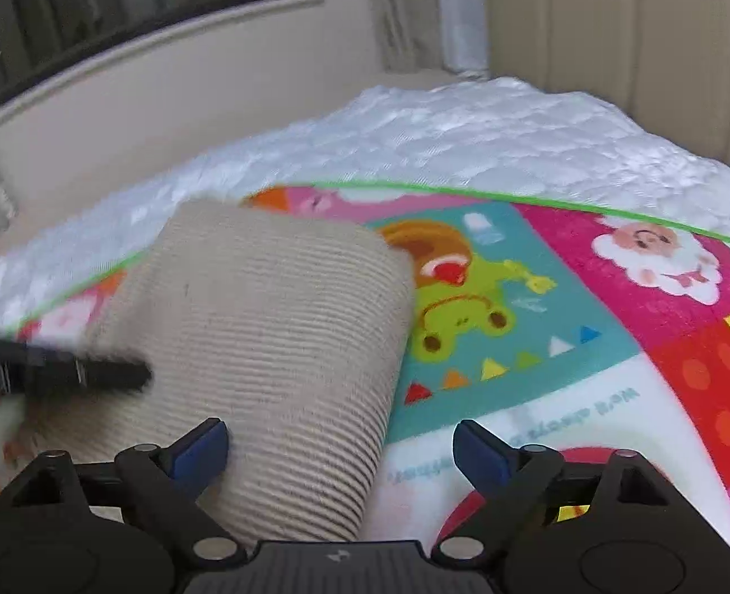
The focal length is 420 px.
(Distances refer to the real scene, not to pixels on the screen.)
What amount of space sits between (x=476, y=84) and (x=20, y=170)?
1424 millimetres

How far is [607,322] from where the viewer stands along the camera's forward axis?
233 millimetres

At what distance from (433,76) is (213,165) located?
1141 mm

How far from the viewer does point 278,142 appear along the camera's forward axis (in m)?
0.57

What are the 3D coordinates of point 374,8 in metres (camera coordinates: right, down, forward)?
(0.055, -1.105, 1.326)

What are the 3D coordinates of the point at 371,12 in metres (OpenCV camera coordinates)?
(0.045, -1.107, 1.355)

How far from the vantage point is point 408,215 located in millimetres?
350

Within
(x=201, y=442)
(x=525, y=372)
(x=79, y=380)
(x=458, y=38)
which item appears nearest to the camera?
(x=201, y=442)

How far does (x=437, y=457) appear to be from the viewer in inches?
7.45

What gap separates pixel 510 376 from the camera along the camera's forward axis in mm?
219

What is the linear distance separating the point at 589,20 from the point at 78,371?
816 millimetres

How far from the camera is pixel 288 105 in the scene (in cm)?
122.8

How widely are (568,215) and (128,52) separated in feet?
4.59

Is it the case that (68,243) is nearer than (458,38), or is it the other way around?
(68,243)

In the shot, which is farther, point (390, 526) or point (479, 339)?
point (479, 339)

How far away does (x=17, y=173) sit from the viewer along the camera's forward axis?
1025mm

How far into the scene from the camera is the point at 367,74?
57.82 inches

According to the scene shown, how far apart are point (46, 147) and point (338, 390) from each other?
1.50 m

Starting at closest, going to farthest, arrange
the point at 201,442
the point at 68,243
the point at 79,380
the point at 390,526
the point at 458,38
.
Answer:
the point at 201,442, the point at 79,380, the point at 390,526, the point at 68,243, the point at 458,38

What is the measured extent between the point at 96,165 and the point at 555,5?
1414 mm

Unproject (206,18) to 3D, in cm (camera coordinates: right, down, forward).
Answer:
(-51.1, -95.4, 111.2)

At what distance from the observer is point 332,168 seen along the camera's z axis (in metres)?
0.47

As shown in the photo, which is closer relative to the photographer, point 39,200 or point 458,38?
point 39,200
